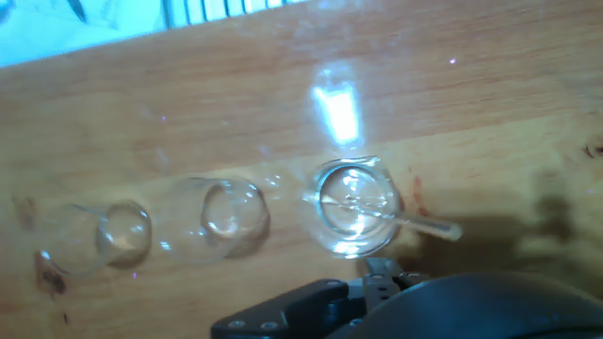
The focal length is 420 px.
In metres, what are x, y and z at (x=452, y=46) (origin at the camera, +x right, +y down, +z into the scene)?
(0.150, -0.129, 0.441)

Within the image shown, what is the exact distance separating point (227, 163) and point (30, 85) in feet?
0.871

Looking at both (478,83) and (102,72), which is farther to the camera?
(102,72)

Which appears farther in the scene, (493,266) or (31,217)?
(31,217)

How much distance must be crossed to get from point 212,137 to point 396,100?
209 millimetres

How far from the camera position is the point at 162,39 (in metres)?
0.490

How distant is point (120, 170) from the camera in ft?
1.658

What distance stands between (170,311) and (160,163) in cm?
17.4

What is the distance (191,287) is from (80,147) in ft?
0.703

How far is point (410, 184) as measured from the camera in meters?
0.455

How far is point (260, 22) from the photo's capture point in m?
0.472

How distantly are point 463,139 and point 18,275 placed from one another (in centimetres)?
55.3

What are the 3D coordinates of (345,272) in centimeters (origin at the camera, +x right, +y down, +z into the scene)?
(4.2, 11.2, 47.0)

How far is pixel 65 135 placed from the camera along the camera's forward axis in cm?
51.4

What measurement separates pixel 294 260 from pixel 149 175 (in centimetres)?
19.7

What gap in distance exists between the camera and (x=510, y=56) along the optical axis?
0.433m

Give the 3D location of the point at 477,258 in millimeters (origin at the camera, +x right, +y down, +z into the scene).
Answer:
(178, 92, 448)

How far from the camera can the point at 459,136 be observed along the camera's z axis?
0.445m

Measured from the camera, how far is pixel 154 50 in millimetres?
492

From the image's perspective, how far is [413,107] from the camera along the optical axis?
451 mm

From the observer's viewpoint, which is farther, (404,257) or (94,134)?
(94,134)
